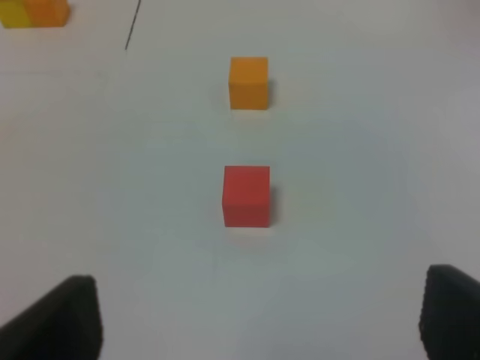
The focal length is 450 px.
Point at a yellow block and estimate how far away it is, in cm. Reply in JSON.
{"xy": [13, 16], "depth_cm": 59.3}
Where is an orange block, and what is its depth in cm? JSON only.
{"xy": [249, 71], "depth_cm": 48.4}
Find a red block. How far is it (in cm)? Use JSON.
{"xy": [245, 200], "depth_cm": 38.6}
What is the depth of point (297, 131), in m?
0.486
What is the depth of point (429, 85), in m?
0.520
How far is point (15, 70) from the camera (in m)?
0.559
